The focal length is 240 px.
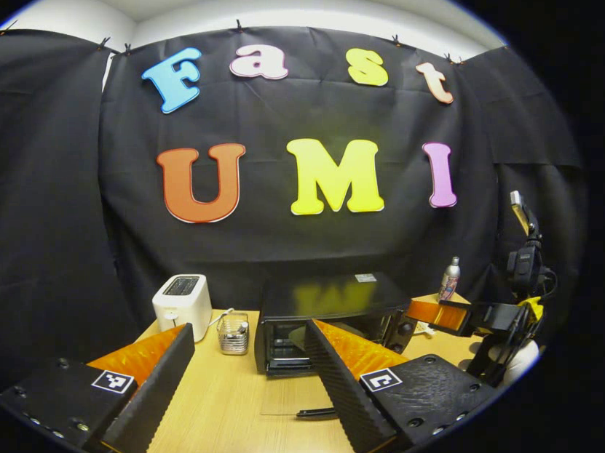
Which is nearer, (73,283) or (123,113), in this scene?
(73,283)

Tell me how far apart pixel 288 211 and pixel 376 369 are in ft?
2.230

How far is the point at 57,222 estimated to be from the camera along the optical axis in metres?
0.379

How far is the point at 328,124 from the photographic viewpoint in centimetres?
73.6

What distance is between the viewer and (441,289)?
2.184ft

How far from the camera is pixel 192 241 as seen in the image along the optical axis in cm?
70.0

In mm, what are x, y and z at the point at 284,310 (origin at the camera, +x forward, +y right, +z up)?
(400, -28, -175)

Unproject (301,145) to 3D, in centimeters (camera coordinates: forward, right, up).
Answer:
(72.8, 0.7, 30.4)

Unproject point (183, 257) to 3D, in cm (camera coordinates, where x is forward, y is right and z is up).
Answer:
(69.6, -39.4, -11.8)

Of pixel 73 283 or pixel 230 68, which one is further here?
pixel 230 68

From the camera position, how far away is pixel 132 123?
59.1 cm

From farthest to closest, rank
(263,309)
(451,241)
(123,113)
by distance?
(451,241) > (123,113) > (263,309)

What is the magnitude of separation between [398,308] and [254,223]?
516 millimetres

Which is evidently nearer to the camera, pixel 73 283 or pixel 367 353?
pixel 367 353

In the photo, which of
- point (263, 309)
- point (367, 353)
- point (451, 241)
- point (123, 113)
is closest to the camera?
point (367, 353)

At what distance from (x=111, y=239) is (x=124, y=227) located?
68mm

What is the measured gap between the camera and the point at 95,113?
476 millimetres

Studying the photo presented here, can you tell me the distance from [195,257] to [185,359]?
0.663 metres

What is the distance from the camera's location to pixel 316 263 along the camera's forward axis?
760mm

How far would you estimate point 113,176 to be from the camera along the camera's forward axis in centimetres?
58.2

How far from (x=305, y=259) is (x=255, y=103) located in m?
0.622

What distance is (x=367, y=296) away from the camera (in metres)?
0.452

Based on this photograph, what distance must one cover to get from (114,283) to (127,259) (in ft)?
0.392
